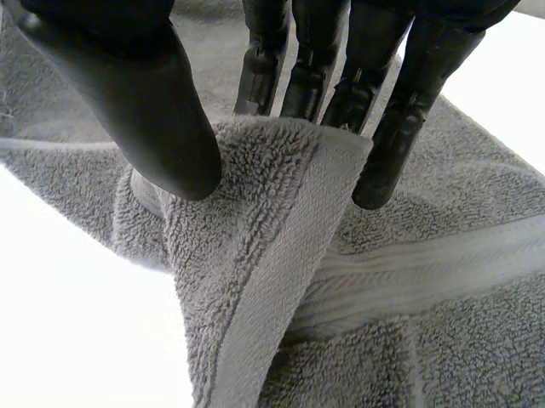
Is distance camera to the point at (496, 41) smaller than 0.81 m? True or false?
true

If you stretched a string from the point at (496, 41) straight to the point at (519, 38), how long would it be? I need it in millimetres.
Best guess: 31 mm.

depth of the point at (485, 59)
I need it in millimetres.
Its depth is about 424 mm.

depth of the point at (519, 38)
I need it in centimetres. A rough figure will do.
46 cm.

